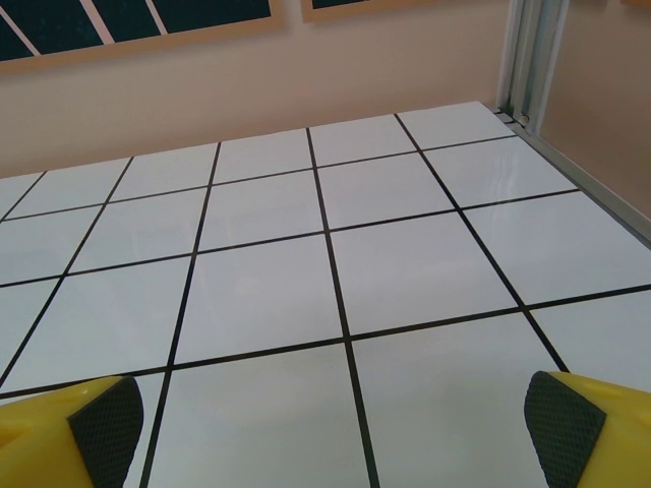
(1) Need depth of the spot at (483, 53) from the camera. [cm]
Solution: Around 44.5 cm
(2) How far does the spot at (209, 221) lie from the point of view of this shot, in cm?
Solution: Around 33.2 cm
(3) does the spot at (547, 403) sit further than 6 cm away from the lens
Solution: Yes
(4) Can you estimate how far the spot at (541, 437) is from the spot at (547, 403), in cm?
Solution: Around 0.9 cm
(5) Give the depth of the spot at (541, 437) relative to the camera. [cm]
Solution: Around 8.7 cm
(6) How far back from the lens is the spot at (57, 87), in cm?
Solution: Around 41.5 cm
